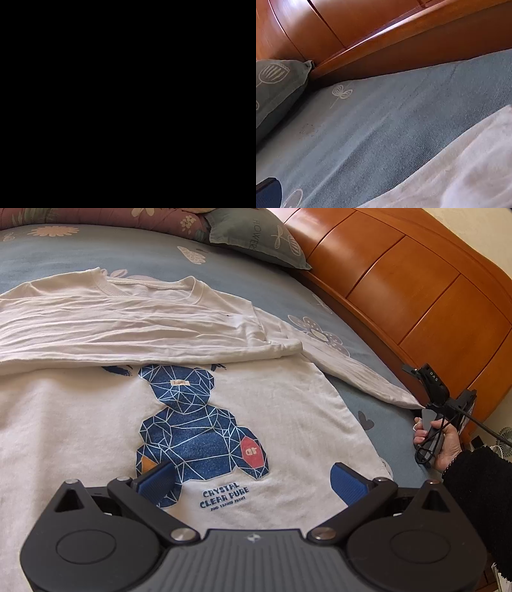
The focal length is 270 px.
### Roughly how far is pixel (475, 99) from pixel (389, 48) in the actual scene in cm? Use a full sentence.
As the crow flies, pixel (475, 99) to pixel (389, 48) is 21.2 centimeters.

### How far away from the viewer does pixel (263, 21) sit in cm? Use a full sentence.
Pixel (263, 21) appears at a camera distance of 90.2 centimeters.

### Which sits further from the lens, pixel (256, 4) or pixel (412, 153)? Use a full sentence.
For pixel (412, 153) versus pixel (256, 4), the deeper object is pixel (256, 4).

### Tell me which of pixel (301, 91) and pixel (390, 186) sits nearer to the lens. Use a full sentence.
Between pixel (301, 91) and pixel (390, 186), the one that comes first in depth is pixel (390, 186).

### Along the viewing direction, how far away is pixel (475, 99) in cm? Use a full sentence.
The distance from the camera to pixel (475, 99) is 22.0 centimeters.

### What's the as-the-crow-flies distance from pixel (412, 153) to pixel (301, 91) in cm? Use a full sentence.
The actual distance between pixel (412, 153) and pixel (301, 91) is close to 60.9 centimeters.

